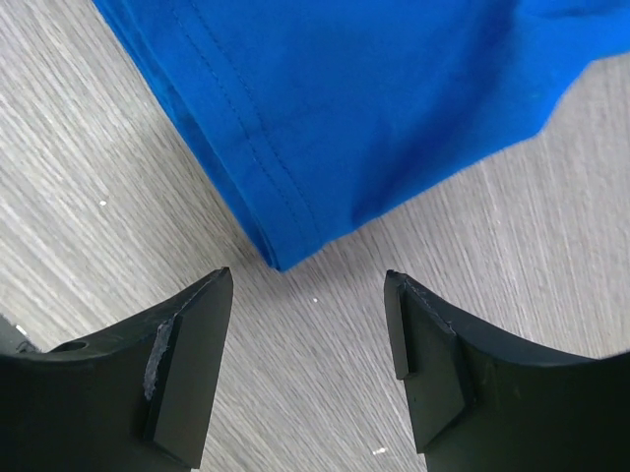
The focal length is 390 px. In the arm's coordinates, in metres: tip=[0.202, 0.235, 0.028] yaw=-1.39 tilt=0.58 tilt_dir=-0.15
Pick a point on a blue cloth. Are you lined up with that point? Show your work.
Blue cloth: at (322, 110)
Spot straight below the gripper: (301, 264)
Gap right in the image ≈ 0.005 m
Gap up in the image ≈ 0.063 m
Image right, in the arm's axes = (cos(yaw), sin(yaw)) = (cos(-1.39), sin(-1.39)) = (0.180, -0.984)
Image up, in the arm's axes = (-sin(yaw), cos(yaw)) = (0.984, 0.180)
Move = gap right * image right + gap up * image up = 0.005 * (0.180, -0.984) + 0.063 * (0.984, 0.180) = (0.063, 0.006) m
Target = tip + move = (0.202, 0.235) + (0.063, 0.006) = (0.265, 0.241) m
Length of the move = sqrt(0.063^2 + 0.006^2) = 0.063 m
Lined up (within 0.02 m)? 0.063 >= 0.02, so no
